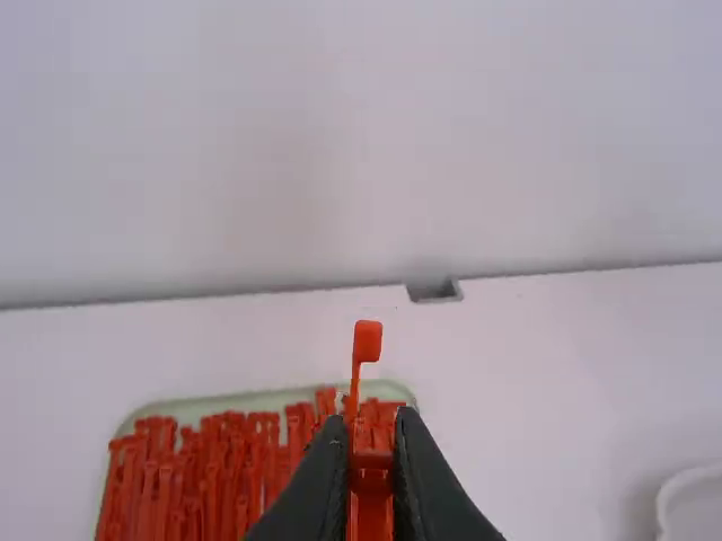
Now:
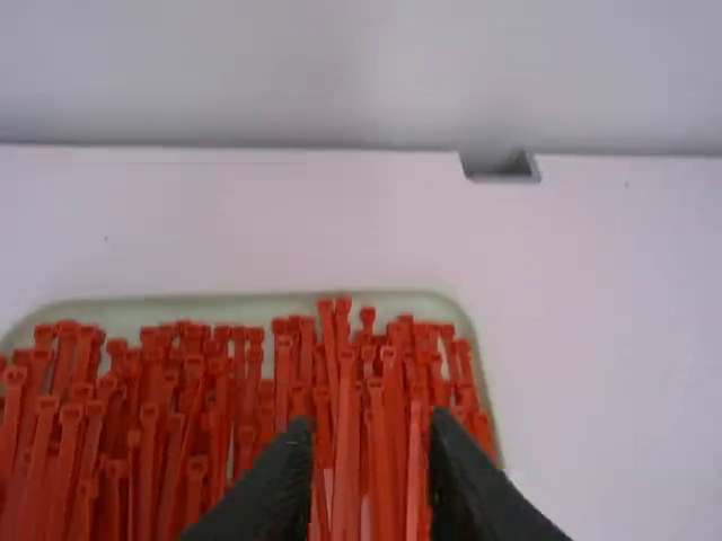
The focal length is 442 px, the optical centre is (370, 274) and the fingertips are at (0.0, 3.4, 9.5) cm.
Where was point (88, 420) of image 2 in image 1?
[174, 475]
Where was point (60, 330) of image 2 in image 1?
[150, 422]
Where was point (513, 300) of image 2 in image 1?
[446, 383]
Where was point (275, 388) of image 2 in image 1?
[289, 450]
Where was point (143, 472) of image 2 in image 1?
[210, 505]
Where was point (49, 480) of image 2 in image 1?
[153, 513]
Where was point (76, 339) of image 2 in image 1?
[160, 427]
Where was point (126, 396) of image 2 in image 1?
[195, 460]
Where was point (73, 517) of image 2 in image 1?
[169, 534]
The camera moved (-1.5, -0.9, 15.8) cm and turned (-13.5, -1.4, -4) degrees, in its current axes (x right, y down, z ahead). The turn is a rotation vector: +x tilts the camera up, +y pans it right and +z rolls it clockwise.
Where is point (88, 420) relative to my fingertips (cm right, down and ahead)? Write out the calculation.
In image 1: (174, 475)
Lens distortion: small
With the camera's turn undone = (174, 475) rotated by (13.5, 1.4, 4) degrees = (191, 346)
Shift in x = 191 - 88 = 103 px
Pixels from centre = 191 - 370 = -179 px
Depth = (focal length * move right - pixels from centre * move ahead) / shift = (442 * (-1.5) - (-179) * 15.8) / 103 = (-663 - (-2828.2)) / 103 = 2165.2 / 103 = 21.0 cm
Right of the camera ~ -13.6 cm
Down from the camera ~ 7.1 cm
Offset = (right, down, depth) - fingertips = (-13.6, 7.1, 21.0) - (0.0, 3.4, 9.5) = (-13.6, 3.7, 11.5) cm
Between the fingers? no
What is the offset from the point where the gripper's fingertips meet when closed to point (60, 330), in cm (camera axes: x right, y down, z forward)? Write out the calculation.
In image 1: (150, 422)
Lens distortion: small
With the camera's turn undone = (150, 422) rotated by (13.5, 1.4, 4) degrees = (167, 298)
Shift in x = 167 - 60 = 107 px
Pixels from centre = 167 - 370 = -203 px
Depth = (focal length * move right - pixels from centre * move ahead) / shift = (442 * (-1.5) - (-203) * 15.8) / 107 = (-663 - (-3207.4)) / 107 = 2544.4 / 107 = 23.8 cm
Right of the camera ~ -16.9 cm
Down from the camera ~ 3.1 cm
Offset = (right, down, depth) - fingertips = (-16.9, 3.1, 23.8) - (0.0, 3.4, 9.5) = (-16.9, -0.3, 14.3) cm
Between the fingers? no
